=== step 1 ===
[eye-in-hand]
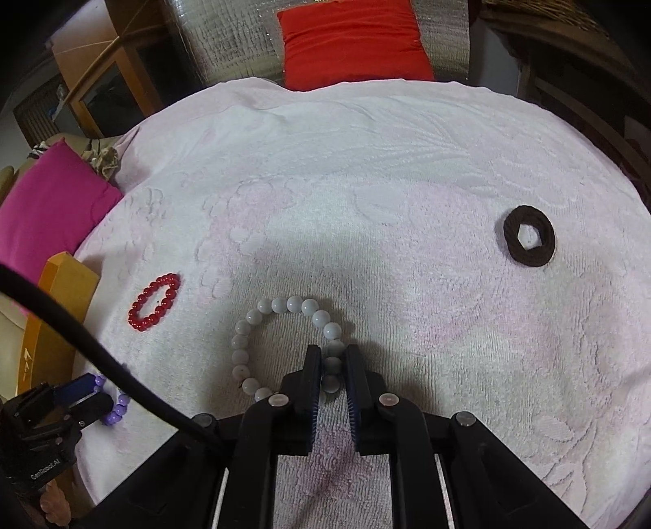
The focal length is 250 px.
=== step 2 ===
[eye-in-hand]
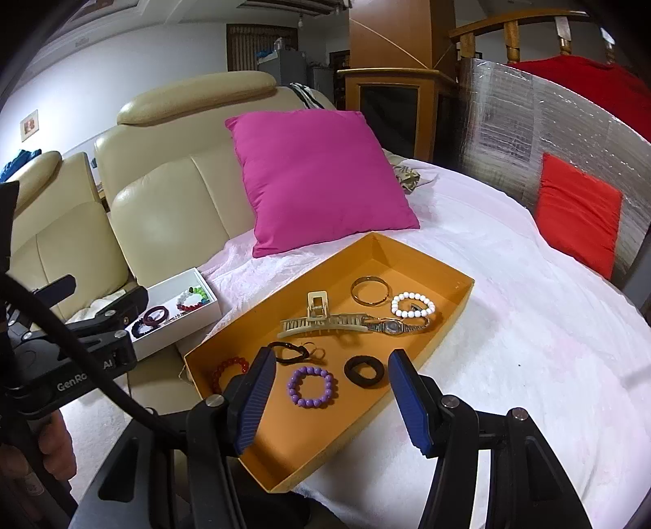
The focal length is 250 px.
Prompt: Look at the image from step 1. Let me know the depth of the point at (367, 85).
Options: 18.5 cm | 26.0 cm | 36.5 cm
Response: 36.5 cm

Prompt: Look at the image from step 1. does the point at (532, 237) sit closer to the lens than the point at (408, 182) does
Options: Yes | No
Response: Yes

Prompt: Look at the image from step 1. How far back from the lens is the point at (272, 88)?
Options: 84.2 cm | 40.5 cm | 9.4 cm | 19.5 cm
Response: 40.5 cm

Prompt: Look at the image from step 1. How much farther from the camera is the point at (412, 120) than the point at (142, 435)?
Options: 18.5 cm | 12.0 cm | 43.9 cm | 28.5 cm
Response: 12.0 cm

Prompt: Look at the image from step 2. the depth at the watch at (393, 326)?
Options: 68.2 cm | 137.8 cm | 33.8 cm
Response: 33.8 cm

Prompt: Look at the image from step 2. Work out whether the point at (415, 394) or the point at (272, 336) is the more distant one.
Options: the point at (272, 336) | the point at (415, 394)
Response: the point at (272, 336)

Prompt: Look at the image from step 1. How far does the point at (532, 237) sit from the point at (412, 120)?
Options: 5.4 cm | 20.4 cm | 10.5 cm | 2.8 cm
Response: 20.4 cm

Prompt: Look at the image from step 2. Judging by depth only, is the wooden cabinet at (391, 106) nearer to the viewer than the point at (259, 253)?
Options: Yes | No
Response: No

